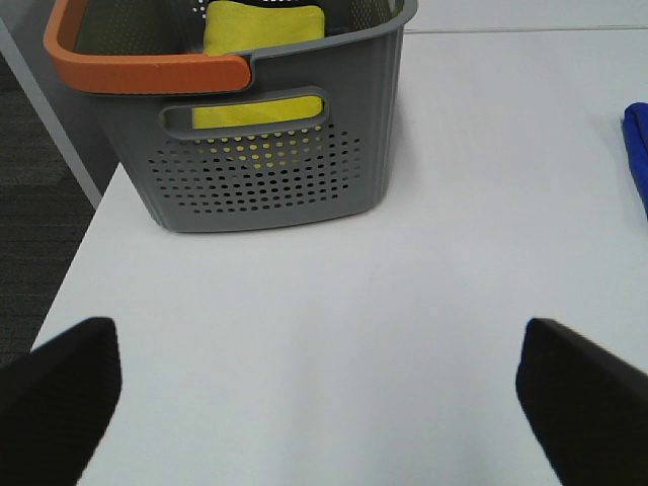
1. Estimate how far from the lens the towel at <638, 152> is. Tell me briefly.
Around 17.0 inches.
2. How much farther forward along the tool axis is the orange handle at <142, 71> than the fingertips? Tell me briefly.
Looks like 8.2 inches.
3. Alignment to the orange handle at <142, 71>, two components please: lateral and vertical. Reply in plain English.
4.1 inches to the left and 2.0 inches up in the gripper frame.
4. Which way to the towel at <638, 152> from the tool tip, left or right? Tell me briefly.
Confirmed: right.
